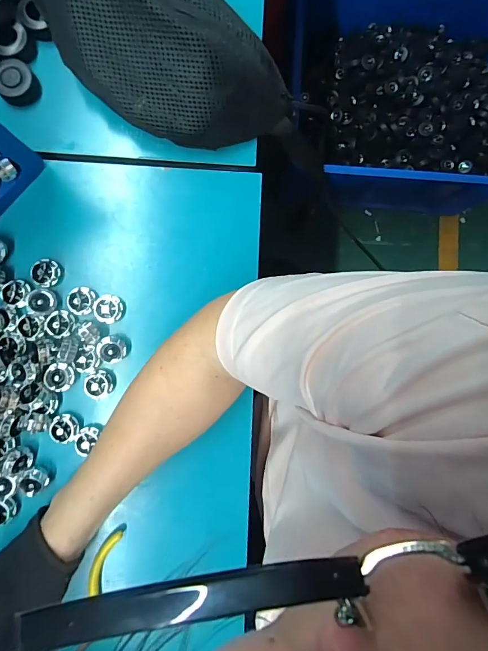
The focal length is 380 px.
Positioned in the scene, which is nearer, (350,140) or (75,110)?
(75,110)

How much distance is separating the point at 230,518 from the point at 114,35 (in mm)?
440

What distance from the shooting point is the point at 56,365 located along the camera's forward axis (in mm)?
353

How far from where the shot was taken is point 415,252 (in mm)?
1139

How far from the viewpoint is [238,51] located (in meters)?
0.289

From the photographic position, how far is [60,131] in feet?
1.152

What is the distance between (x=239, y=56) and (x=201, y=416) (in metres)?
0.293

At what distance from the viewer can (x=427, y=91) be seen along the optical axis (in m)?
0.826

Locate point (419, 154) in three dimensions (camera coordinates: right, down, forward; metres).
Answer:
(0.416, -0.407, 0.866)

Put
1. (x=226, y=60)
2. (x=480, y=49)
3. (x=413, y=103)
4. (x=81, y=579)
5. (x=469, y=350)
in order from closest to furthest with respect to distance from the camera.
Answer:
(x=469, y=350) → (x=226, y=60) → (x=81, y=579) → (x=413, y=103) → (x=480, y=49)

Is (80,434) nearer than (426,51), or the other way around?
(80,434)

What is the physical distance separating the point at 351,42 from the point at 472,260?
0.737 metres

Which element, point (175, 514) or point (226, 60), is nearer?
point (226, 60)

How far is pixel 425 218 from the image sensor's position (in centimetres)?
109.3

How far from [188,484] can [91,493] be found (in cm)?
9.5

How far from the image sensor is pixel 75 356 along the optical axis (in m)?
0.351

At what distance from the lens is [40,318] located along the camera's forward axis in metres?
0.353

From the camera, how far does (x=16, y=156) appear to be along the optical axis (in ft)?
1.048

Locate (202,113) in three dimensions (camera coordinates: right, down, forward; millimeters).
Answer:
(-36, -186, 316)

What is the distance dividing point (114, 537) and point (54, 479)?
77 mm

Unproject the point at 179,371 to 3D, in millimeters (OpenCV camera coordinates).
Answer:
(-49, 34, 299)

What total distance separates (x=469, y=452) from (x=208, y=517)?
1.048 feet

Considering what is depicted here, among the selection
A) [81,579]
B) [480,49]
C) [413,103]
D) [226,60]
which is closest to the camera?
[226,60]
